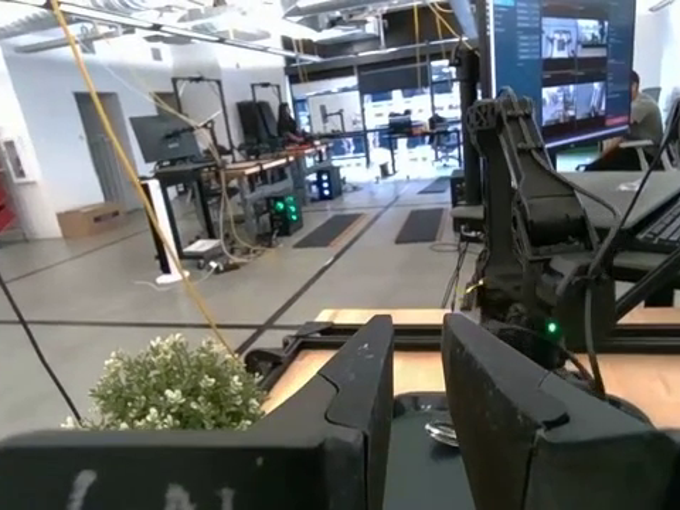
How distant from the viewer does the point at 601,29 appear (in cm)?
126.6

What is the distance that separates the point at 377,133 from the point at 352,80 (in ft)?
2.614

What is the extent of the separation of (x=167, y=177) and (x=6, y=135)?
2784mm

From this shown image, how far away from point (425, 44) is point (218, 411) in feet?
20.872

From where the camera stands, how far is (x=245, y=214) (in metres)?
5.513

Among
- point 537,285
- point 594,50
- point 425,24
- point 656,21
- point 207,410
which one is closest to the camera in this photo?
point 207,410

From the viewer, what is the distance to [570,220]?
49.7 centimetres

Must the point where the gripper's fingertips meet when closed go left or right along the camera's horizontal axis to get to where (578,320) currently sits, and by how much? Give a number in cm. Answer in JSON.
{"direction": "right", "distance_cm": 22.9}

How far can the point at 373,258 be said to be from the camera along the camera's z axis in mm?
4374

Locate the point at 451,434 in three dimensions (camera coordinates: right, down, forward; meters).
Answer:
(0.152, 0.244, 0.609)

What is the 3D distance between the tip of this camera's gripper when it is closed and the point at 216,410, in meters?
0.370

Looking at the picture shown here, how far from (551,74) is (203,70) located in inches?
236.57

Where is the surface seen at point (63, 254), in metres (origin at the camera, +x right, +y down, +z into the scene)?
(-3.391, -0.006, 5.903)

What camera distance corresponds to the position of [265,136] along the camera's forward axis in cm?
589.5

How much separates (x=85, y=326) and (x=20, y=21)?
4.157 m

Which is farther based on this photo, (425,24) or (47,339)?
(425,24)

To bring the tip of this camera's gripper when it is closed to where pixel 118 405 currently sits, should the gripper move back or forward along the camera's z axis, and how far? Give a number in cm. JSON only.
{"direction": "forward", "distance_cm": 31.9}

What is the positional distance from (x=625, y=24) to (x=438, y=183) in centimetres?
535.9

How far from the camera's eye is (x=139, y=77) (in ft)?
19.846

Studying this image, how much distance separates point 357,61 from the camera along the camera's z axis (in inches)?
242.85

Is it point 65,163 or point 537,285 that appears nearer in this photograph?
point 537,285

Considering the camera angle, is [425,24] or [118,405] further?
[425,24]

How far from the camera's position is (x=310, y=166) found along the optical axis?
254.80 inches

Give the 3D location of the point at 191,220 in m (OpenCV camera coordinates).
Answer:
(-1.770, -0.416, 5.692)

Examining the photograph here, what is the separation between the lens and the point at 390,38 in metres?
6.115

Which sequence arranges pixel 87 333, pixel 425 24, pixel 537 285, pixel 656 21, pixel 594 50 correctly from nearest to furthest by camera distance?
1. pixel 537 285
2. pixel 594 50
3. pixel 87 333
4. pixel 656 21
5. pixel 425 24

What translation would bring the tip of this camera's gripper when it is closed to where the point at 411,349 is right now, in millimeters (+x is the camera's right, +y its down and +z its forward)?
(117, 159, 755)
